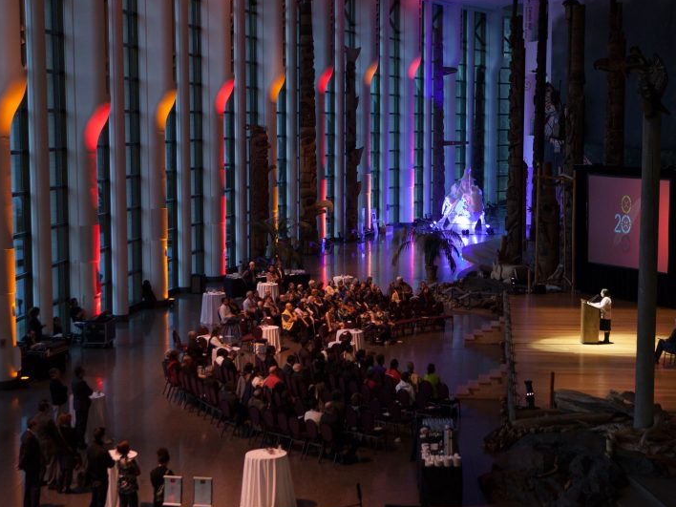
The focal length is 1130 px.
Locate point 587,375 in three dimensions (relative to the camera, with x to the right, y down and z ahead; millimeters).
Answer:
(3729, 1826, 16754)

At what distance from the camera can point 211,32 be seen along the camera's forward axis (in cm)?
2949

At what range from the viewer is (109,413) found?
1659 cm

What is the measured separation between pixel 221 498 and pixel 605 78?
25047 millimetres

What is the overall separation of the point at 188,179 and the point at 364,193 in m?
14.0

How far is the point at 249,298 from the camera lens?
909 inches

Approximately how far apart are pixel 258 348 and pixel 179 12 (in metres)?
11.6

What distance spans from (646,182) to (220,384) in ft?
21.3

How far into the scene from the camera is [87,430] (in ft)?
49.4

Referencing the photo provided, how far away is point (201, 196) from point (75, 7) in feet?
29.0

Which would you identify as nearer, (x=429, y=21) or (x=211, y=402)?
(x=211, y=402)

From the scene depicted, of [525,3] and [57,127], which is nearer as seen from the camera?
[57,127]

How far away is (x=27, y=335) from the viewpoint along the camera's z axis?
19566mm

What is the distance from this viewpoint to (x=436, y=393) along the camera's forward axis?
15974mm

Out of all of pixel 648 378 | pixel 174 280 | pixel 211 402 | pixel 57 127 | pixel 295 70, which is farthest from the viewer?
pixel 295 70

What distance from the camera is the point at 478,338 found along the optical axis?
22.5 m

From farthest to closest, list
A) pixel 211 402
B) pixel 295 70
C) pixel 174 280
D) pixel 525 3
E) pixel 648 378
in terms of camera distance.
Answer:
pixel 525 3 → pixel 295 70 → pixel 174 280 → pixel 211 402 → pixel 648 378

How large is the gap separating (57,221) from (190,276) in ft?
21.5

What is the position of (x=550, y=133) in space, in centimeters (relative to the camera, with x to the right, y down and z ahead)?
(743, -421, 3941)

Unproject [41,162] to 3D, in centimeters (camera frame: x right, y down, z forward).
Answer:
(-528, -162, 2045)

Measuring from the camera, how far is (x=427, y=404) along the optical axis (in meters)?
15.6

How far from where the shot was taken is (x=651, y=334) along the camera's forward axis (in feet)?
44.9

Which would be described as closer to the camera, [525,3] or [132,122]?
[132,122]
